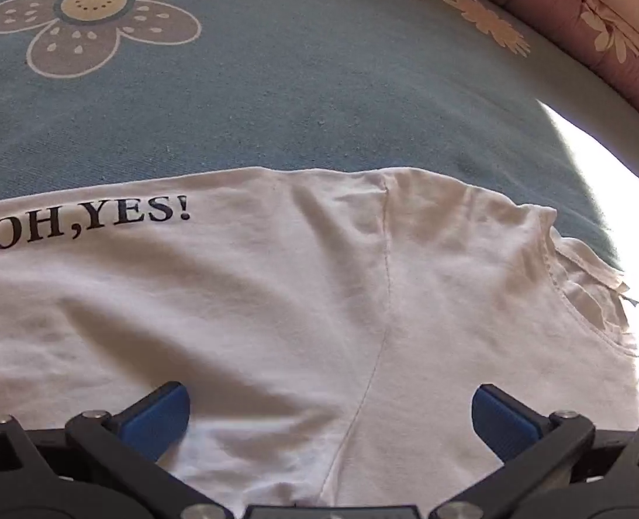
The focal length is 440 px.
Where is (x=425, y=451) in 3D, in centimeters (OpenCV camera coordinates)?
(4.3, 7.9, 16.3)

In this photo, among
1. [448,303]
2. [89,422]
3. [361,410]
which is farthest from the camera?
[448,303]

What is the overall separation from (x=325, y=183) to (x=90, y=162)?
0.114 m

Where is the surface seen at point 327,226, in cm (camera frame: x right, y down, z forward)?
(0.3, -1.5, 19.7)

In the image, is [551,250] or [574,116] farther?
[574,116]

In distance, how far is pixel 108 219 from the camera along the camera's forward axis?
16.2 cm

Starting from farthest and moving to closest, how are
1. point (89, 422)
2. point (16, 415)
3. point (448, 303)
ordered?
point (448, 303), point (16, 415), point (89, 422)

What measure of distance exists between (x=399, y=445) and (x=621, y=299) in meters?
0.243

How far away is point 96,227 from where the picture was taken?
0.522 feet

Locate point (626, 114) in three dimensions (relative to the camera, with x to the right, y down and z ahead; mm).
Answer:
(509, -252, 565)

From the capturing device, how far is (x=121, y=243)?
160 mm

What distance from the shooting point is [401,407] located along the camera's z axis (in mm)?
169

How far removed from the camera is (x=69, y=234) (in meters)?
0.155

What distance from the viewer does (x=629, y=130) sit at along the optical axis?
1.707 feet

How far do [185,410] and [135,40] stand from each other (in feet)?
0.731

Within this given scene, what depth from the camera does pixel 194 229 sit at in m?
0.174

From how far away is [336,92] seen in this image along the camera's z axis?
10.38 inches

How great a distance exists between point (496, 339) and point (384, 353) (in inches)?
2.83

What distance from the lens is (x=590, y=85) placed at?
550 millimetres

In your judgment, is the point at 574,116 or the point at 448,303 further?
the point at 574,116

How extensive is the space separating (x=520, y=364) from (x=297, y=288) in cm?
12.8
